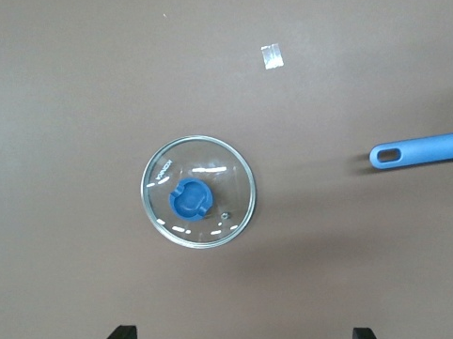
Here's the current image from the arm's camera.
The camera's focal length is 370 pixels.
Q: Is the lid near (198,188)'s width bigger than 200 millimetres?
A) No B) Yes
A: A
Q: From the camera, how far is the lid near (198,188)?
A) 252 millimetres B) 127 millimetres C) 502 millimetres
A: C
